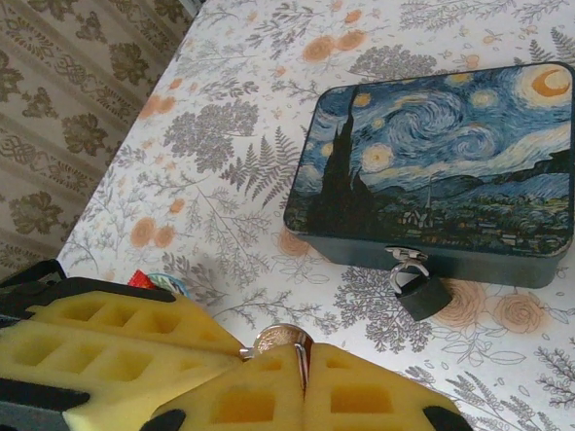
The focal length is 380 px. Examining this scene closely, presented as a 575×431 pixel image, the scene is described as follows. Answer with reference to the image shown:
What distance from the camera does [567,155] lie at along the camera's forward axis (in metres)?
0.20

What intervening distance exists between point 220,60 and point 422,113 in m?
0.37

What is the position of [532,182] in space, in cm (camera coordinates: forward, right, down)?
(20.6, 13.6, -1.8)

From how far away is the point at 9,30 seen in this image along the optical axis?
1.674ft

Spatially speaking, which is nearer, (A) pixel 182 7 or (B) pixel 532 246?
(B) pixel 532 246

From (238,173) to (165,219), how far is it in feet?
0.35

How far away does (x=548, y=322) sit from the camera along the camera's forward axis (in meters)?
0.24

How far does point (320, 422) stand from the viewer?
0.196 feet

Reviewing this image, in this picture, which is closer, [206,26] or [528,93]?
[528,93]

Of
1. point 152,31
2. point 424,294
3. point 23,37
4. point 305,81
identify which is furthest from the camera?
point 152,31

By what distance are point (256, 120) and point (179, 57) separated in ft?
0.79

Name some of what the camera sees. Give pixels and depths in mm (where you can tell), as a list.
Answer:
- padlock [419, 292]: 256 mm
- tin box [442, 155]: 239 mm
- key [278, 337]

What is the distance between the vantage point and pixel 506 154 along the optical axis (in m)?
0.22

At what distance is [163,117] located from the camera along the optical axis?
553mm

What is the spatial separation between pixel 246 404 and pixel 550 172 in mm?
210

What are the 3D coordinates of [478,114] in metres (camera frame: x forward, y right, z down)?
(0.238, 0.122, -0.065)

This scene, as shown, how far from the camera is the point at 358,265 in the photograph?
0.31 metres

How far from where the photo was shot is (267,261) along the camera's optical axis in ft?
1.19
